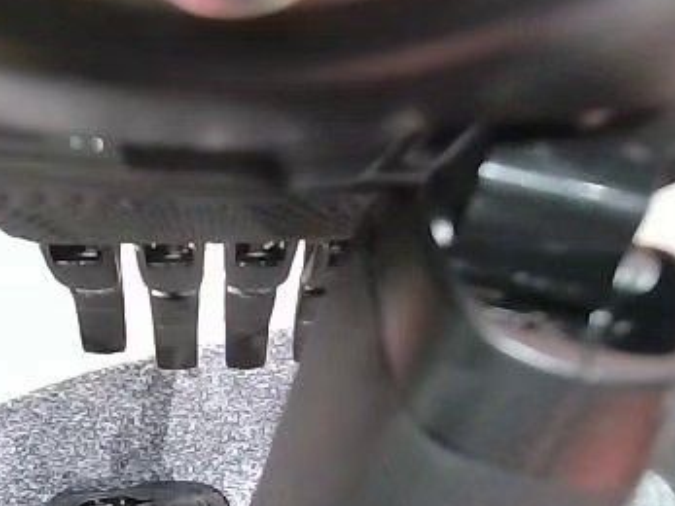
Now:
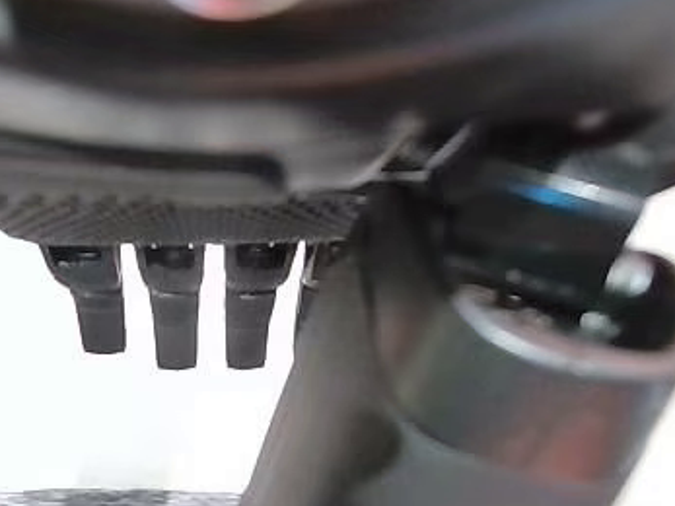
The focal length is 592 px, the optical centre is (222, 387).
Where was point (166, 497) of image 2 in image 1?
hidden
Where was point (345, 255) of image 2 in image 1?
on the gripper
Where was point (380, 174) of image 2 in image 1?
on the gripper
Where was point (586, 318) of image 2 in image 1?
on the gripper
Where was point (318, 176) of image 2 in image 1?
on the gripper
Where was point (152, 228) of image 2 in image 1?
on the gripper
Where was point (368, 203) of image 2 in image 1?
on the gripper
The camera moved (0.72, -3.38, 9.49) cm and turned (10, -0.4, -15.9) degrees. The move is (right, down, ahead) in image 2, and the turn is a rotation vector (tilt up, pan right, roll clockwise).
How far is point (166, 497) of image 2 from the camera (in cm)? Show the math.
Same point in image 1: hidden, so can't triangulate
Depth: about 52.4 cm
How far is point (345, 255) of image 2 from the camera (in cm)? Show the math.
Same point in image 1: it moves with the camera, so can't triangulate
Depth: about 6.5 cm
